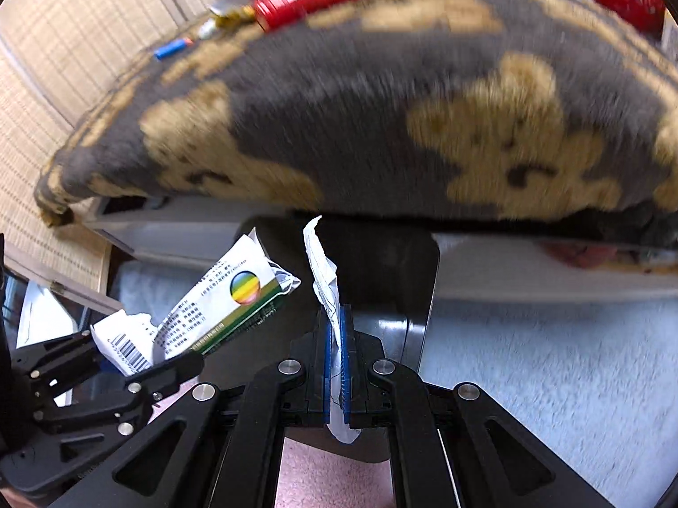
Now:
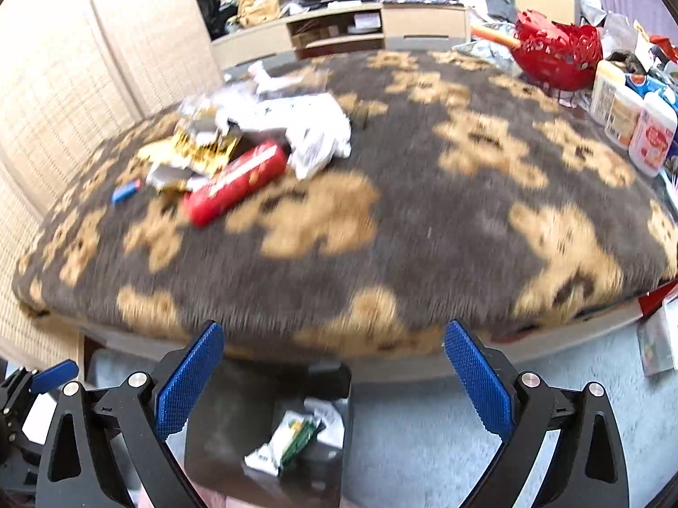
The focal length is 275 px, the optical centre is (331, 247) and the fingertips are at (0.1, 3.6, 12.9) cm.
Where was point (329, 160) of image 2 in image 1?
out of view
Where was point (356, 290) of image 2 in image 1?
[504, 53]
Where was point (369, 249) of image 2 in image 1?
[503, 33]
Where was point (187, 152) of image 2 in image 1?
out of view
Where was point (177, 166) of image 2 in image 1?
out of view
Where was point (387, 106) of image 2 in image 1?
out of view
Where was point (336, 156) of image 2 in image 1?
out of view
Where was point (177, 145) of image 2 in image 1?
out of view
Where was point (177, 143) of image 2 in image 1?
out of view
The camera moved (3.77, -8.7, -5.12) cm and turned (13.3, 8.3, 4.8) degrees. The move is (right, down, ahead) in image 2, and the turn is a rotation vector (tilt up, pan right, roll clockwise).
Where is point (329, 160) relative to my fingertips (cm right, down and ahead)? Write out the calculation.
Match in image 1: out of view, so can't triangulate
Depth ≈ 22.0 cm
Right of the camera ≈ -0.2 cm
Down from the camera ≈ -7.2 cm
From the fingertips = (right, down, depth) − fingertips = (-0.2, -7.2, 22.0) − (0.1, 3.6, 12.9) = (-0.3, -10.8, 9.1) cm
Is that point where the fingertips would close? no
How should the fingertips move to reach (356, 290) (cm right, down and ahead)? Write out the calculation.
Match in image 1: (504, 53)
Lens distortion: too large to triangulate
Depth ≈ 15.1 cm
Right of the camera = (x − centre x) × depth ÷ focal length = (356 − 331) × 15.1 ÷ 275 = 1.4 cm
Down from the camera = (y − centre y) × depth ÷ focal length = (290 − 247) × 15.1 ÷ 275 = 2.4 cm
From the fingertips = (right, down, depth) − fingertips = (1.4, 2.4, 15.1) − (0.1, 3.6, 12.9) = (1.3, -1.2, 2.2) cm
Is that point where the fingertips would close? no
